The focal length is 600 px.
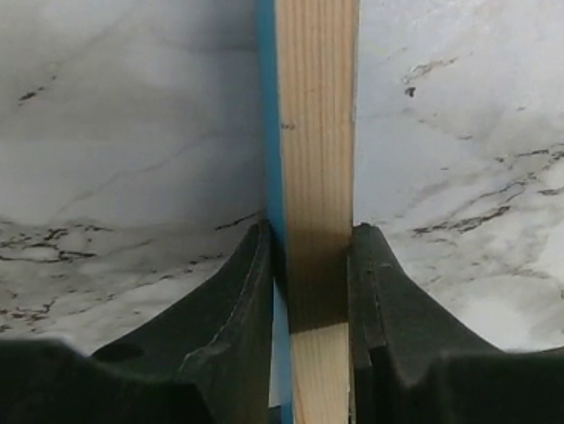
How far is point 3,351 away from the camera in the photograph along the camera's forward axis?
3.7 centimetres

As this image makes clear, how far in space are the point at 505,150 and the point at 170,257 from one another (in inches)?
3.61

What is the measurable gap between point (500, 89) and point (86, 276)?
11.1 cm

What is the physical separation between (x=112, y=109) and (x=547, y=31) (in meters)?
0.102

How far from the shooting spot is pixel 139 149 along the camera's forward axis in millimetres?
131

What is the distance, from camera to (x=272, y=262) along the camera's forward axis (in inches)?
5.16

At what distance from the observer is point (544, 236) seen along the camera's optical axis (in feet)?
0.598

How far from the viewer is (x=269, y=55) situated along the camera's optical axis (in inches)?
4.35

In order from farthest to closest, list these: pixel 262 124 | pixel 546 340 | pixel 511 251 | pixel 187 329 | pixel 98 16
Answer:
pixel 546 340, pixel 511 251, pixel 262 124, pixel 98 16, pixel 187 329

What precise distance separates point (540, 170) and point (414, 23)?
6.5 centimetres

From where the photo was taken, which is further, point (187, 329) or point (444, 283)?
point (444, 283)

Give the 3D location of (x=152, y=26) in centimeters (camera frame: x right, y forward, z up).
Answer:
(-2.5, 11.6, 3.6)

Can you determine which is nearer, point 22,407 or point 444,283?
point 22,407

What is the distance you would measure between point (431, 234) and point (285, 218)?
64 mm

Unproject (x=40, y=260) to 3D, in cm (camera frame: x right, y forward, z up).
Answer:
(-5.4, 14.3, -1.1)

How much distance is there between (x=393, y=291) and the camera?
0.098 meters

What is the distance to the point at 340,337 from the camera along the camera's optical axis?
0.142 meters

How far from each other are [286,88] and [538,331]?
0.156 meters

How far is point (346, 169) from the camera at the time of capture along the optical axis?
0.118 meters

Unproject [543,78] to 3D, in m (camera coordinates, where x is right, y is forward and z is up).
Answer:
(0.067, 0.145, 0.034)

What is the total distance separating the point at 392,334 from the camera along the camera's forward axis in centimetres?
8.0

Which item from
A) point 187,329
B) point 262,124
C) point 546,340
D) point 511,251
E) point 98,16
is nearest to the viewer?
point 187,329

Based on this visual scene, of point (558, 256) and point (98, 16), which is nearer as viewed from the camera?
point (98, 16)
